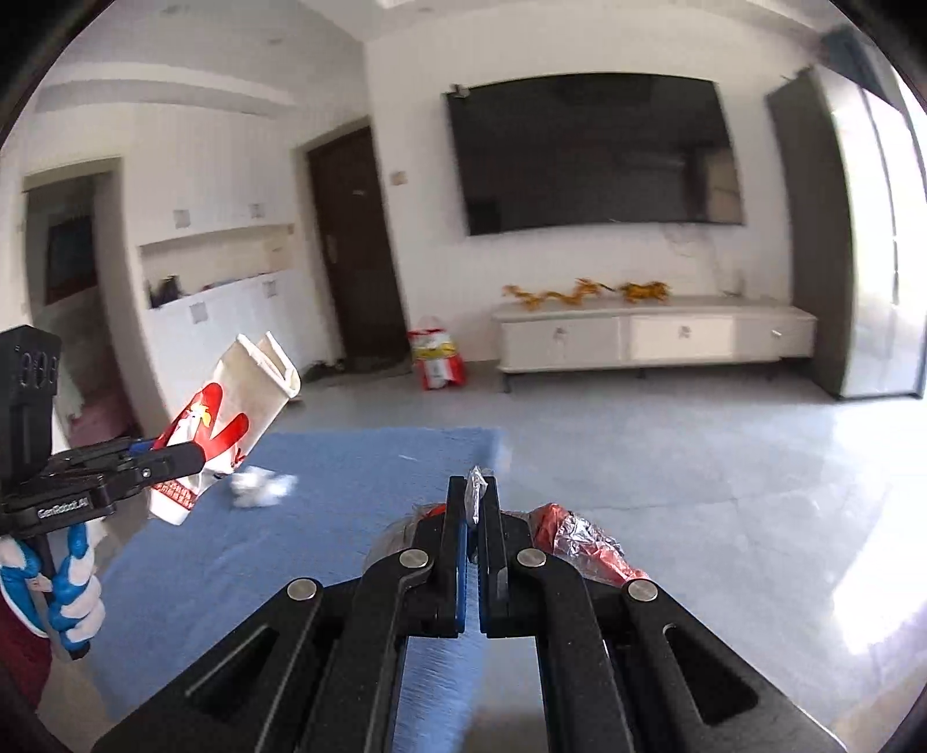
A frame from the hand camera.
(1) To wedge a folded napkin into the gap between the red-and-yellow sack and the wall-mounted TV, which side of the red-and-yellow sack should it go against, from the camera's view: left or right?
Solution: right
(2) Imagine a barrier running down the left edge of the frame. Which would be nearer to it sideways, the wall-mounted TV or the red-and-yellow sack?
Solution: the red-and-yellow sack
